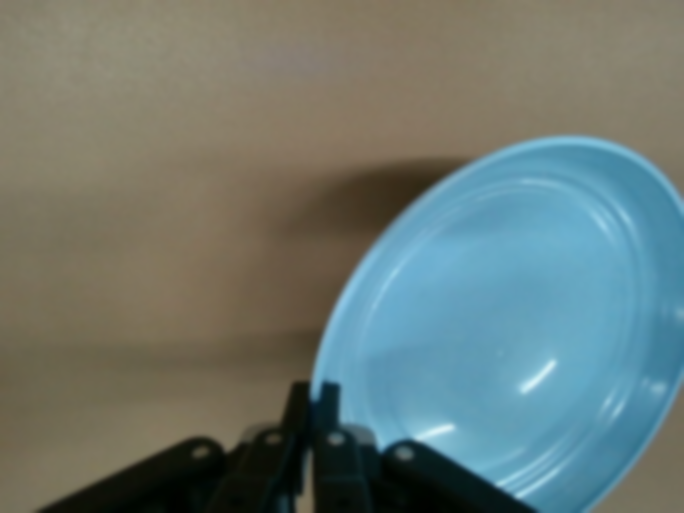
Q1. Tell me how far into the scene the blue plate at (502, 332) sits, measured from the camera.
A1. 19.2 centimeters

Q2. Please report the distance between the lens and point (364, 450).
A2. 12.1 centimeters

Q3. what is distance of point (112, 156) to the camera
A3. 18.3 centimeters

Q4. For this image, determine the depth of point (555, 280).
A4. 18.7 centimeters

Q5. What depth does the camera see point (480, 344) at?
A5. 19.1 centimeters

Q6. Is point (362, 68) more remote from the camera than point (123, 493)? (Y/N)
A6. Y

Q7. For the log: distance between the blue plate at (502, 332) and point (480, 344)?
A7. 1.2 centimeters

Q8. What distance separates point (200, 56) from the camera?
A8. 17.4 centimeters

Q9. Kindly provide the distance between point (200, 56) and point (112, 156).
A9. 5.9 centimeters

